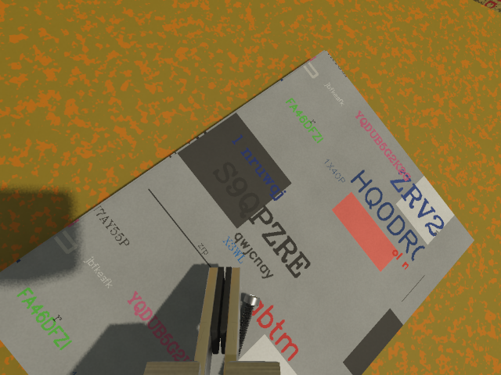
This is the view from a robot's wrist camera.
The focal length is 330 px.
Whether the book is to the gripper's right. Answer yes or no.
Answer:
yes
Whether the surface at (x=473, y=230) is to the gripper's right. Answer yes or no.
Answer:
yes
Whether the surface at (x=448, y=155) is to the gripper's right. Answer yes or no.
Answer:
yes
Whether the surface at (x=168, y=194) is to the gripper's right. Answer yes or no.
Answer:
no
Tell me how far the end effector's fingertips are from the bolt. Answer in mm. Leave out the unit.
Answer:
20
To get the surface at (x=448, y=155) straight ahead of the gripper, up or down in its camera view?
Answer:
up
